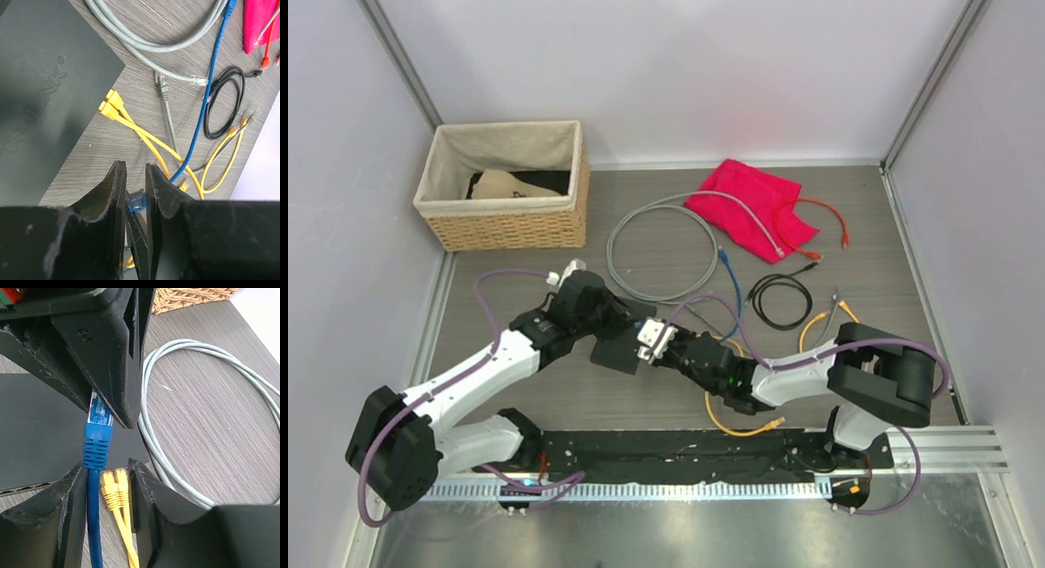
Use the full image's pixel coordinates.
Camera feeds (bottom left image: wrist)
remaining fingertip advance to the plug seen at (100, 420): 0.007 metres
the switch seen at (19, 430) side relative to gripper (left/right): left
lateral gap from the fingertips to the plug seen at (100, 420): 0.004 metres left
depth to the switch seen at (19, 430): 0.207 metres
